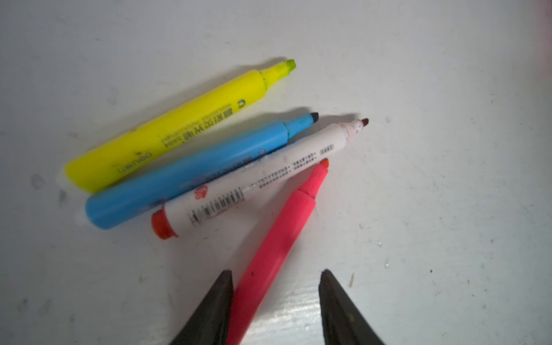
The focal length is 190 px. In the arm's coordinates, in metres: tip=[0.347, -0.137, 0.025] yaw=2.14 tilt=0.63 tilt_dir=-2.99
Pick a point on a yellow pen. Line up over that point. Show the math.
Yellow pen: at (167, 128)
Spot straight below the gripper: (270, 275)
Gap right in the picture ≈ -0.049 m
Gap up in the picture ≈ 0.068 m
Picture right, in the arm's axes = (cos(yaw), sin(yaw)) = (cos(2.14), sin(2.14)) = (-0.539, 0.842)
Picture up, in the arm's axes = (-sin(yaw), cos(yaw)) = (-0.842, -0.539)
Move = gap right * picture right + gap up * picture up = -0.049 * (-0.539, 0.842) + 0.068 * (-0.842, -0.539) = (-0.031, -0.078) m
New position = tip + move = (0.347, -0.137) + (-0.031, -0.078) = (0.316, -0.215) m
Length of the move = sqrt((-0.031)^2 + (-0.078)^2) = 0.084 m
Lined up to begin with (within 0.02 m)? 0.084 >= 0.02, so no
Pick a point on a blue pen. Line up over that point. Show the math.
Blue pen: at (191, 176)
Spot straight below the gripper: (270, 275)
Gap right in the picture ≈ -0.039 m
Gap up in the picture ≈ 0.047 m
Picture right, in the arm's axes = (cos(yaw), sin(yaw)) = (cos(2.14), sin(2.14)) = (-0.539, 0.842)
Picture up, in the arm's axes = (-sin(yaw), cos(yaw)) = (-0.842, -0.539)
Move = gap right * picture right + gap up * picture up = -0.039 * (-0.539, 0.842) + 0.047 * (-0.842, -0.539) = (-0.019, -0.058) m
New position = tip + move = (0.347, -0.137) + (-0.019, -0.058) = (0.328, -0.195) m
Length of the move = sqrt((-0.019)^2 + (-0.058)^2) = 0.061 m
Lined up to begin with (within 0.02 m)? 0.061 >= 0.02, so no
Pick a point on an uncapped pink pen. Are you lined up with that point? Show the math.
Uncapped pink pen: at (280, 236)
Spot straight below the gripper: (270, 275)
Gap right in the picture ≈ 0.006 m
Gap up in the picture ≈ 0.019 m
Picture right, in the arm's axes = (cos(yaw), sin(yaw)) = (cos(2.14), sin(2.14)) = (-0.539, 0.842)
Picture up, in the arm's axes = (-sin(yaw), cos(yaw)) = (-0.842, -0.539)
Move = gap right * picture right + gap up * picture up = 0.006 * (-0.539, 0.842) + 0.019 * (-0.842, -0.539) = (-0.019, -0.005) m
New position = tip + move = (0.347, -0.137) + (-0.019, -0.005) = (0.328, -0.142) m
Length of the move = sqrt((-0.019)^2 + (-0.005)^2) = 0.01965 m
Lined up (within 0.02 m)? 0.01965 < 0.02, so yes
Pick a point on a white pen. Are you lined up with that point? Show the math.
White pen: at (254, 179)
Spot straight below the gripper: (270, 275)
Gap right in the picture ≈ -0.009 m
Gap up in the picture ≈ 0.046 m
Picture right, in the arm's axes = (cos(yaw), sin(yaw)) = (cos(2.14), sin(2.14)) = (-0.539, 0.842)
Picture up, in the arm's axes = (-sin(yaw), cos(yaw)) = (-0.842, -0.539)
Move = gap right * picture right + gap up * picture up = -0.009 * (-0.539, 0.842) + 0.046 * (-0.842, -0.539) = (-0.034, -0.032) m
New position = tip + move = (0.347, -0.137) + (-0.034, -0.032) = (0.313, -0.169) m
Length of the move = sqrt((-0.034)^2 + (-0.032)^2) = 0.047 m
Lined up (within 0.02 m)? 0.047 >= 0.02, so no
